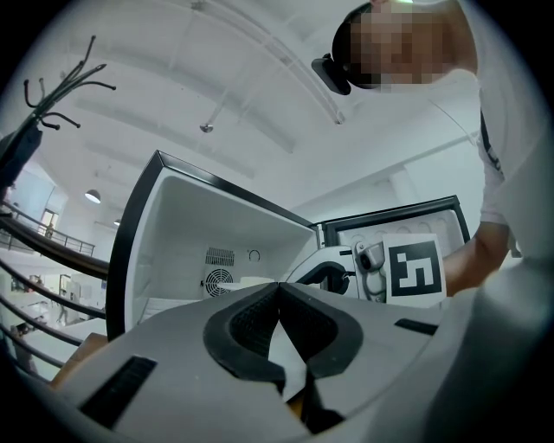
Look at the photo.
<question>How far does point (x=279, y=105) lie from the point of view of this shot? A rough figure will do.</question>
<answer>about 87 inches</answer>
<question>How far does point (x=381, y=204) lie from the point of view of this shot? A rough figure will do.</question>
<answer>about 96 inches</answer>
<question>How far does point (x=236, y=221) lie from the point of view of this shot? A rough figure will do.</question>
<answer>about 11 inches</answer>
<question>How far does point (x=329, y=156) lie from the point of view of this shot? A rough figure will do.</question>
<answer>about 95 inches</answer>
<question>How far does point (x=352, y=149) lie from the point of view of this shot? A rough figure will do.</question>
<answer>about 81 inches</answer>
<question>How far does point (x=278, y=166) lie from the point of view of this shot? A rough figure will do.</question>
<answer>about 139 inches</answer>
